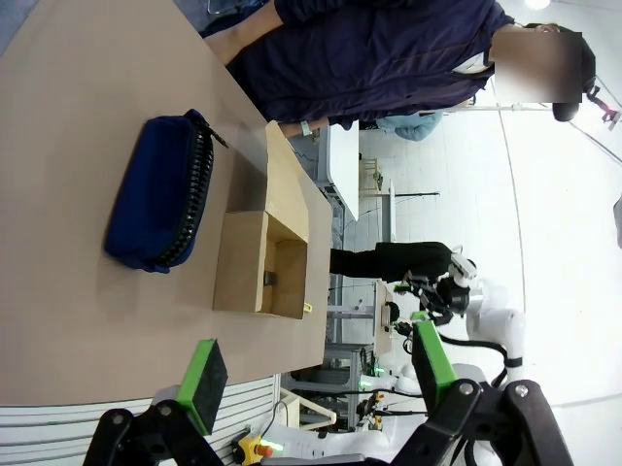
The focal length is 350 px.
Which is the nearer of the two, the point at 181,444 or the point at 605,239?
the point at 181,444

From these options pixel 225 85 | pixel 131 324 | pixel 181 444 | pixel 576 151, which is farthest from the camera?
pixel 576 151

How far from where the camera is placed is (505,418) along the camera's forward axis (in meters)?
0.10

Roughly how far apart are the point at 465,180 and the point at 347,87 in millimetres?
4016

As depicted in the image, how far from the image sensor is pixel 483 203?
13.484 feet

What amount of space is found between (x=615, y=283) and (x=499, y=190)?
6.488ft

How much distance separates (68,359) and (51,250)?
121 millimetres

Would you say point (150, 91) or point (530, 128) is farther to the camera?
point (530, 128)

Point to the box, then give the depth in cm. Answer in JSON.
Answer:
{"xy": [239, 262], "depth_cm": 60.5}

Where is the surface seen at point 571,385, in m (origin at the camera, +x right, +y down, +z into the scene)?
(3.060, 1.740, 3.090)

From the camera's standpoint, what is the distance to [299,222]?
0.79 m

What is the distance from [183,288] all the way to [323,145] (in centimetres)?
100.4

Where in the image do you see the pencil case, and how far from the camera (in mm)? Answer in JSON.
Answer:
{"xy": [159, 195], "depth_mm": 395}

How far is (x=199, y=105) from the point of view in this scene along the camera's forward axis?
56.1 centimetres

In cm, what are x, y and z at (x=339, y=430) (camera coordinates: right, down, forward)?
(21.4, 150.5, 247.8)

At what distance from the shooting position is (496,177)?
4102 millimetres

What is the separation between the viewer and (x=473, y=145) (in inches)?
170.28

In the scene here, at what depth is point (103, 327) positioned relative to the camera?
0.36m

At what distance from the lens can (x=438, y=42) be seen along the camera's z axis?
66.5cm
